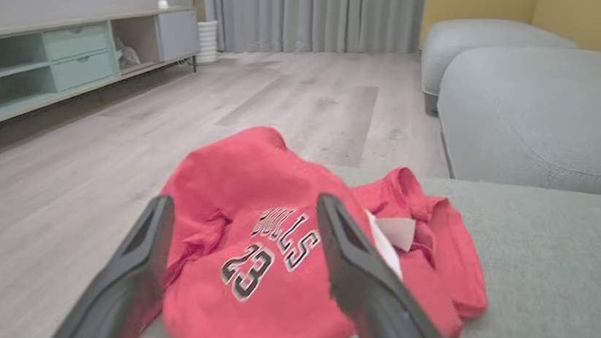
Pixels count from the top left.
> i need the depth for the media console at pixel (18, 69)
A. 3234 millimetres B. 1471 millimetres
B
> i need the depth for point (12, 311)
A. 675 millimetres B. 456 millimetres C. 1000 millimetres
A
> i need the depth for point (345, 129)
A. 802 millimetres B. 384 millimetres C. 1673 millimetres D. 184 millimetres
C
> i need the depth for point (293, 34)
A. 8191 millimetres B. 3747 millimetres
B
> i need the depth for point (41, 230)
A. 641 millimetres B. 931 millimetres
B
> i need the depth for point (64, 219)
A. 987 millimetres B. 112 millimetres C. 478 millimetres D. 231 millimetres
A
